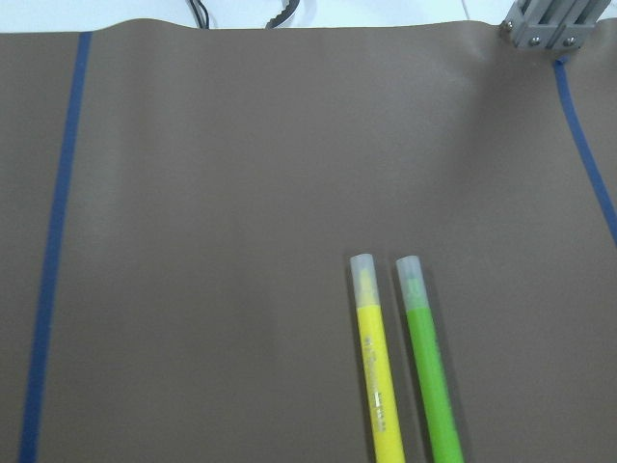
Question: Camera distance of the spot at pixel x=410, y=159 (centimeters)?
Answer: Its depth is about 35.6 centimeters.

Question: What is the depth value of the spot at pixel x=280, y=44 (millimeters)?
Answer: Around 399 millimeters.

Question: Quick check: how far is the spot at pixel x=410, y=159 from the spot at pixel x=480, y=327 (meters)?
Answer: approx 0.138 meters

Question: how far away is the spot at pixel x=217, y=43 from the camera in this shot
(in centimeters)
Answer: The depth is 39.9 centimeters.

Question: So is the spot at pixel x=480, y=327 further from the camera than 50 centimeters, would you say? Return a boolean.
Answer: false

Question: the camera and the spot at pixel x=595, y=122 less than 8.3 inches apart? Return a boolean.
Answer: false

